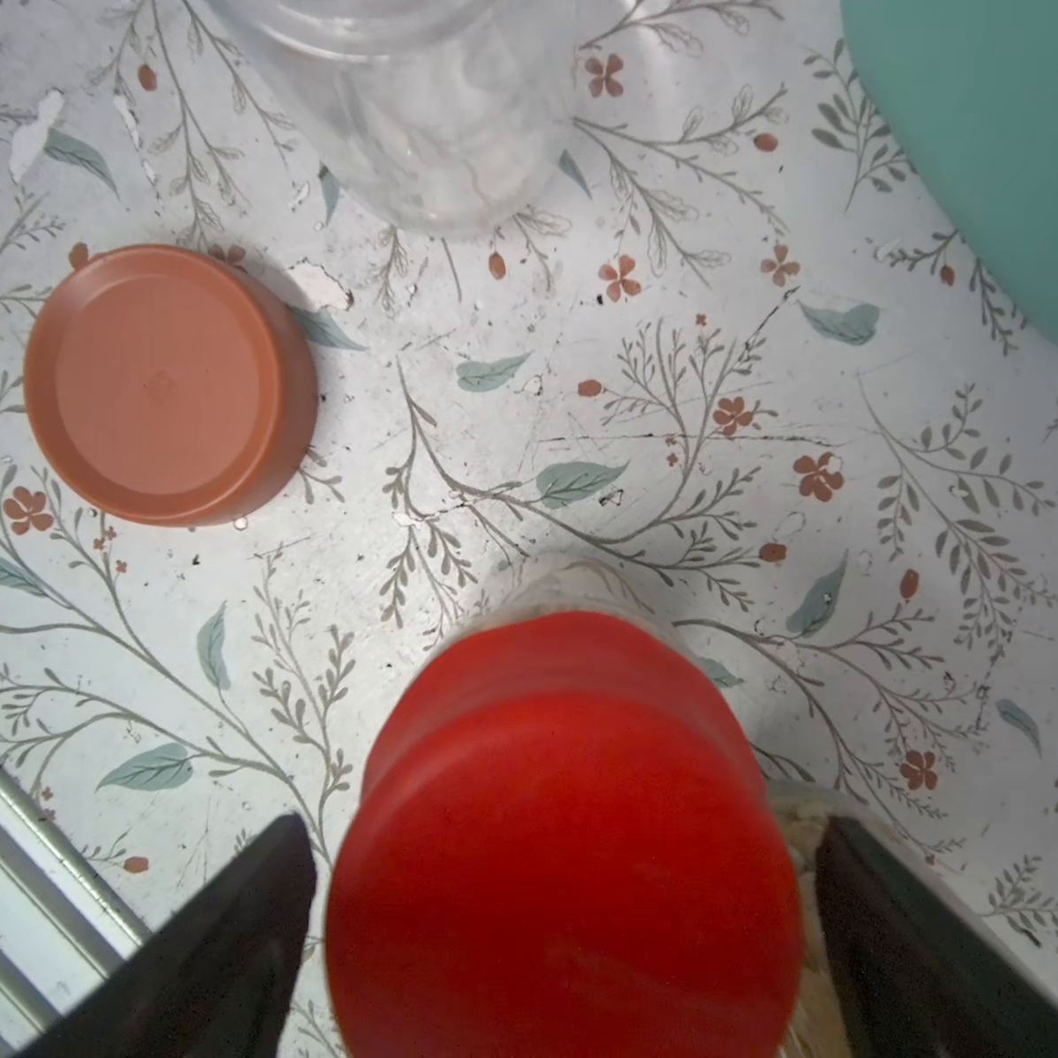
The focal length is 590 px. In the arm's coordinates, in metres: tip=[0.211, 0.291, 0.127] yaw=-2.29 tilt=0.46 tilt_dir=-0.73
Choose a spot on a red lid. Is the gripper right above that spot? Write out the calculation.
Red lid: pixel (551, 823)
Spot straight below the gripper: (569, 855)
Error right in the picture ≈ -0.003 m
Error up in the picture ≈ 0.015 m
Picture right, in the arm's axes = (cos(yaw), sin(yaw)) = (cos(-2.29), sin(-2.29)) = (-0.659, -0.752)
Picture up, in the arm's axes = (-sin(yaw), cos(yaw)) = (0.752, -0.659)
Move = error right * picture right + error up * picture up = -0.003 * (-0.659, -0.752) + 0.015 * (0.752, -0.659) = (0.013, -0.008) m
Goal = tip + move = (0.211, 0.291) + (0.013, -0.008) = (0.224, 0.283) m
Length of the move = sqrt(0.013^2 + (-0.008)^2) = 0.015 m
Lined up (within 0.02 m)? 0.015 < 0.02, so yes
